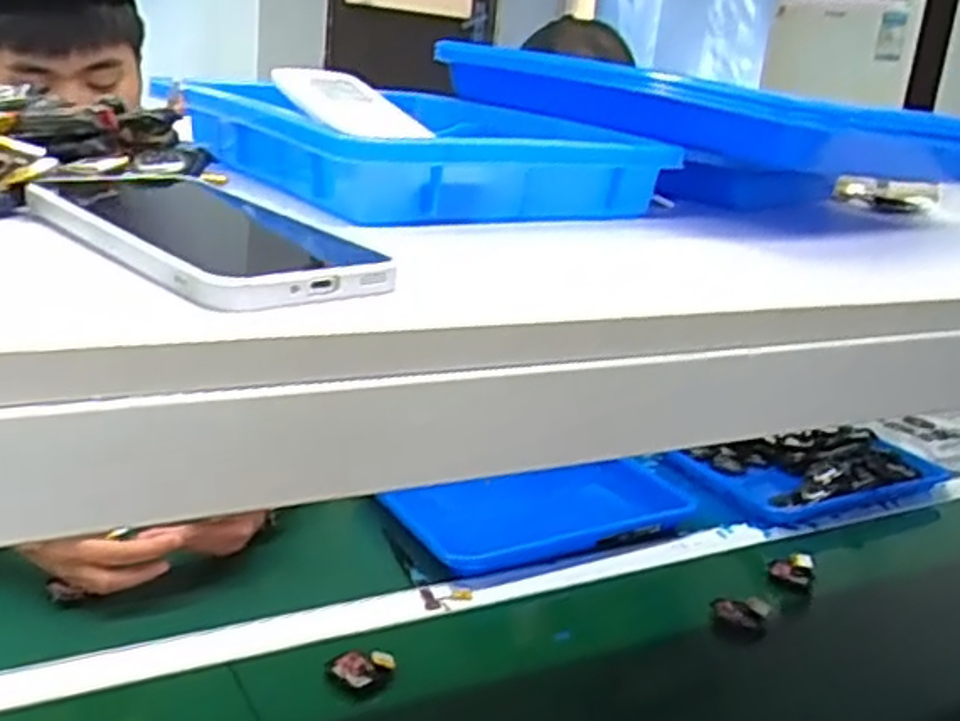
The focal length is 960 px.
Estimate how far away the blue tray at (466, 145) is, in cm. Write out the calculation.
Opposite edges: (194, 138), (681, 165)
Real span ≈ 30.1 cm
Span in pixels = √((681 - 194)² + (165 - 138)²) = 488 px
Depth = focal length · real span / span in pixels = 960 · 30.1 / 488 = 59.2 cm
